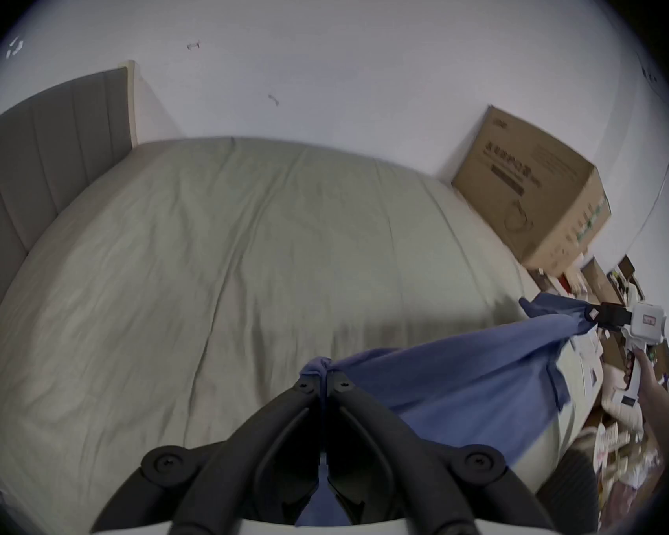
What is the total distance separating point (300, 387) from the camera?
0.088 m

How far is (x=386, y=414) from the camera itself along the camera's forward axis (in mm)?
67

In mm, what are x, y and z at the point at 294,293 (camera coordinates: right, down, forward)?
(-55, 35, 302)

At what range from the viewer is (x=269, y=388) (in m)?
0.205

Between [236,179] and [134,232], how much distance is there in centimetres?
27.0

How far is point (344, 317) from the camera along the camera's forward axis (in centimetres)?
29.6

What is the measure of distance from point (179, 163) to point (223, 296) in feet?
1.685

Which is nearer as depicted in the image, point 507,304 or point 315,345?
point 315,345

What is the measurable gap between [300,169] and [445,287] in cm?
49.4

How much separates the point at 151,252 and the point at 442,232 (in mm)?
661

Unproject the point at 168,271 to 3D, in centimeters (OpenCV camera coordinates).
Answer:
(-23.9, 0.2, 26.6)

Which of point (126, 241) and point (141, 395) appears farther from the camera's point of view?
point (126, 241)

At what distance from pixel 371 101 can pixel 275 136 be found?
40.7cm

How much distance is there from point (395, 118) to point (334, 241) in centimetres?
75.0

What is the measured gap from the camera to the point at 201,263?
292 mm

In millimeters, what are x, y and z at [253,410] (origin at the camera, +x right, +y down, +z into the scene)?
(-80, 143, 185)

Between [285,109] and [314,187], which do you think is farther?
[285,109]

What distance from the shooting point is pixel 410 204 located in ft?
2.079

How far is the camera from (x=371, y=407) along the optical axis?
71mm

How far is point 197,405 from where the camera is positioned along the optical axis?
0.552 ft

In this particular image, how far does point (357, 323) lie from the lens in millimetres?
295

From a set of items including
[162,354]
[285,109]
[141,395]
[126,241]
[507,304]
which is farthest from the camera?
[285,109]

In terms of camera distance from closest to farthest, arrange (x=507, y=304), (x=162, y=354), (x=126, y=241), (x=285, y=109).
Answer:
(x=162, y=354), (x=126, y=241), (x=507, y=304), (x=285, y=109)
